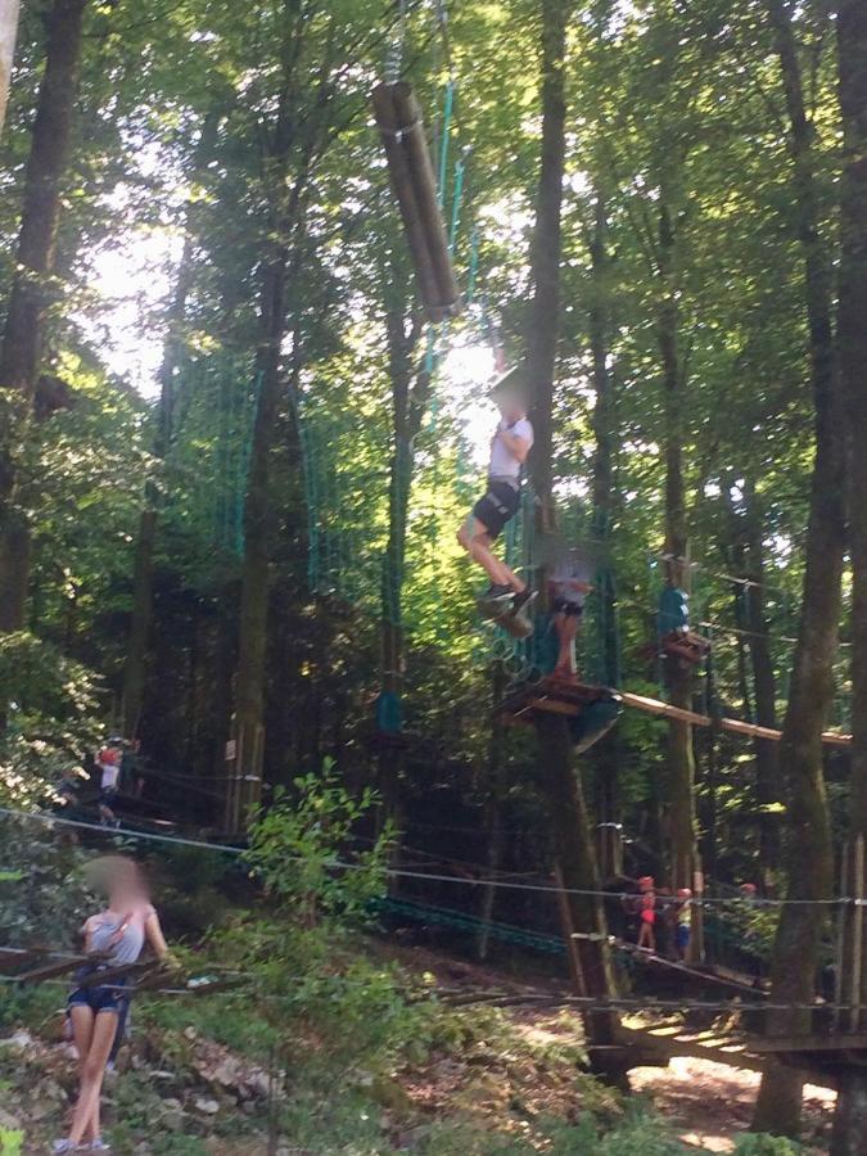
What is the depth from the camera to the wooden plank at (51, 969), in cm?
693.4
